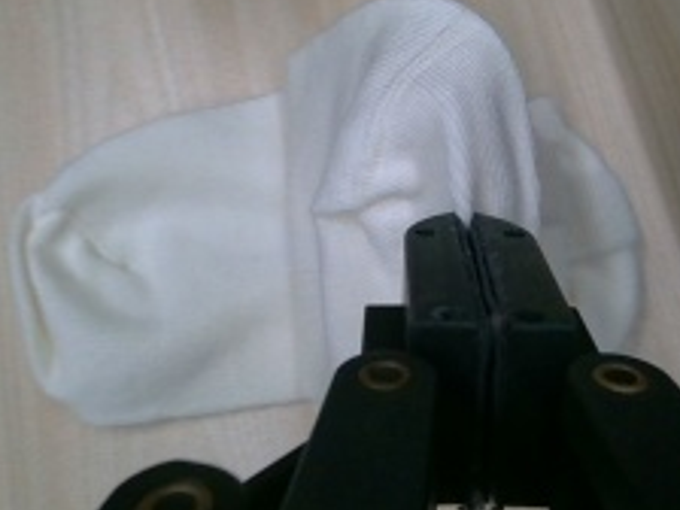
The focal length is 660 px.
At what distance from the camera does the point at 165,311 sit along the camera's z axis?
6.69 inches

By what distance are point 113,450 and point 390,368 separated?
132 mm

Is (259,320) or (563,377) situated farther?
(259,320)

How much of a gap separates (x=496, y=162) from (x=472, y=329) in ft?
0.12

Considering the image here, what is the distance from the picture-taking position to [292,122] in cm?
17.8

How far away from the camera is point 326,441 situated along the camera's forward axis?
0.06 meters

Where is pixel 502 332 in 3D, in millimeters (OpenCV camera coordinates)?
(18, 8, 72)

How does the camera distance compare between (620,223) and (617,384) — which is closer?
(617,384)

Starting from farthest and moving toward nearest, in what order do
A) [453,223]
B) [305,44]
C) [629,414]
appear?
1. [305,44]
2. [453,223]
3. [629,414]

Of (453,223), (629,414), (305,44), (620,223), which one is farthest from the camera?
(305,44)

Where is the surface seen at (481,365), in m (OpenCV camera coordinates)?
(0.016, 0.012, 0.073)

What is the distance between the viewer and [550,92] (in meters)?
0.17

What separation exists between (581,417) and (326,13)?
150 millimetres

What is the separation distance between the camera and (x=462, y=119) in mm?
98

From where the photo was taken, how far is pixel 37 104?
19.5 cm

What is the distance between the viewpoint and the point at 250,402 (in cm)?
17.1

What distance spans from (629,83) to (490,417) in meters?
0.13

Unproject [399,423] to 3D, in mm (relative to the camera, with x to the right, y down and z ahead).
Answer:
(6, 15, 61)

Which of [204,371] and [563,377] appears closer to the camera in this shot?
[563,377]

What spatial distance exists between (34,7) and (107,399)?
0.12 metres

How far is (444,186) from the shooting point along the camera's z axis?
100 mm

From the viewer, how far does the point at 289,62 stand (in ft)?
0.60
